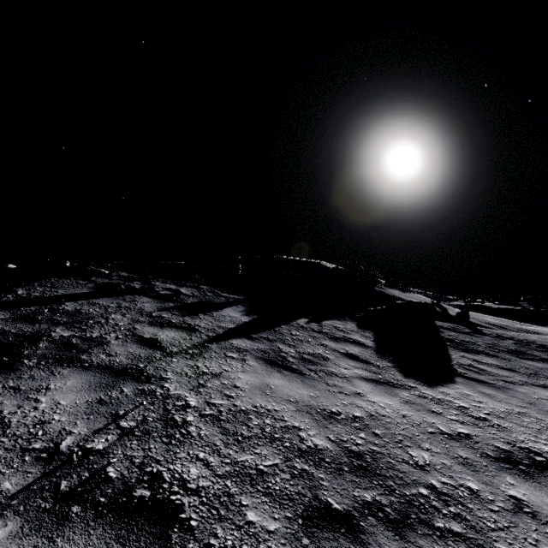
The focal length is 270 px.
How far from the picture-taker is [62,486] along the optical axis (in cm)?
204

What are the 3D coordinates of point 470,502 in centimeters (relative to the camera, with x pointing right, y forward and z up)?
(169, 236, -196)

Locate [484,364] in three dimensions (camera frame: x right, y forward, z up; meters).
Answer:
(5.35, 6.98, -2.30)

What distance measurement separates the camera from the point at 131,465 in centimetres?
231

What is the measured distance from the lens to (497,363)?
23.6ft

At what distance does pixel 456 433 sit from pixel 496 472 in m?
0.60

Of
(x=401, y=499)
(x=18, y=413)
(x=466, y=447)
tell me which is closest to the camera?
(x=401, y=499)

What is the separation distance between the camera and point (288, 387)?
13.2 feet

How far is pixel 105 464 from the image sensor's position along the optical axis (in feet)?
7.50

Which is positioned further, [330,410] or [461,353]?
[461,353]

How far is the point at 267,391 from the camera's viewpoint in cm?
381

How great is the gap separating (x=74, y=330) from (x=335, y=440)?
479cm

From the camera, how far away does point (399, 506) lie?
2230 mm

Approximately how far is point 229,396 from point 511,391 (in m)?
5.49

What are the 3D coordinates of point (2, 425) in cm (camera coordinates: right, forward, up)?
(-253, 254, -140)

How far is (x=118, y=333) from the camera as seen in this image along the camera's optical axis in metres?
5.13

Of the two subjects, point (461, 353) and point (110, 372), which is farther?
point (461, 353)

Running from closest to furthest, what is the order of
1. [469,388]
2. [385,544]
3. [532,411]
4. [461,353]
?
[385,544] → [532,411] → [469,388] → [461,353]

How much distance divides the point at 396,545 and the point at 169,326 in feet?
16.8

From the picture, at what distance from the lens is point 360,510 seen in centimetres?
215

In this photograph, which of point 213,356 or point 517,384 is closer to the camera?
point 213,356

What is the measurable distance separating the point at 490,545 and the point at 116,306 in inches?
280

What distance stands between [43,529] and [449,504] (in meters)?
3.01
